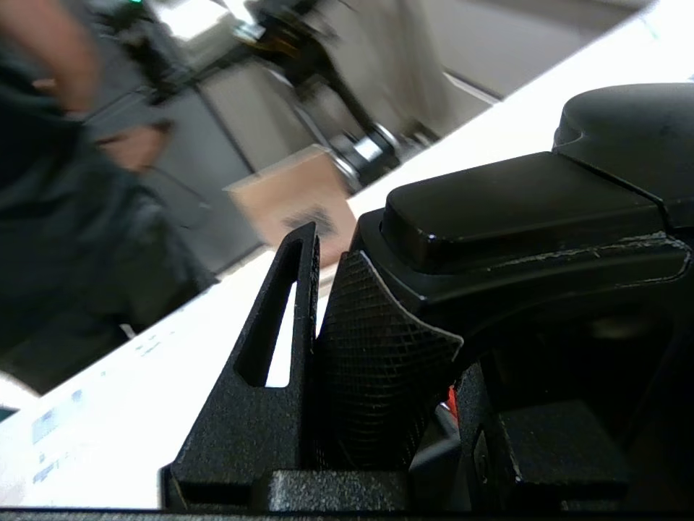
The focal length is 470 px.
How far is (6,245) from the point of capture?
642 millimetres

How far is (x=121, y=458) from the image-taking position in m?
0.496

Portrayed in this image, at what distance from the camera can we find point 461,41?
4.762ft

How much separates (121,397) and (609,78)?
602 millimetres

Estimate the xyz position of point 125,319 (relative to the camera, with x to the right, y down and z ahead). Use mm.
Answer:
(-381, 102, 794)

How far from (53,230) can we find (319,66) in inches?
36.01

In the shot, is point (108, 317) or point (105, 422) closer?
point (105, 422)

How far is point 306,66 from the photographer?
1.328 metres

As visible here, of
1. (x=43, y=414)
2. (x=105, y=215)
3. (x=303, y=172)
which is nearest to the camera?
(x=303, y=172)

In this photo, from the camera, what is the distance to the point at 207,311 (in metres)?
0.590

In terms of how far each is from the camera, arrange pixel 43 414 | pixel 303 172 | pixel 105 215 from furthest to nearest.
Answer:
pixel 105 215
pixel 43 414
pixel 303 172

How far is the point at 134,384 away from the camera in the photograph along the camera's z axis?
0.558m

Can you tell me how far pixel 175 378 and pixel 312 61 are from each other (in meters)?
1.060

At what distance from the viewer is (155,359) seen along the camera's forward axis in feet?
1.876

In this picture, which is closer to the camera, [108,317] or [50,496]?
[50,496]

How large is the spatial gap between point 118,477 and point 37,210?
1.312ft

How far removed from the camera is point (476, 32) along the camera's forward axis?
4.458ft

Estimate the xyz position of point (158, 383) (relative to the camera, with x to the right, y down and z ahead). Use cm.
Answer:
(-22.3, 14.5, 54.5)

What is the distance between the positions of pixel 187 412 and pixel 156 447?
46mm

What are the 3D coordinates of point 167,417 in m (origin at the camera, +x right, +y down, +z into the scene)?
(-0.198, 0.174, 0.508)

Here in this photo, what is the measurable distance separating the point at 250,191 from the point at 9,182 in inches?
16.14

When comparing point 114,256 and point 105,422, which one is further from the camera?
point 114,256

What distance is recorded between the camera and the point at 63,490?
1.632ft
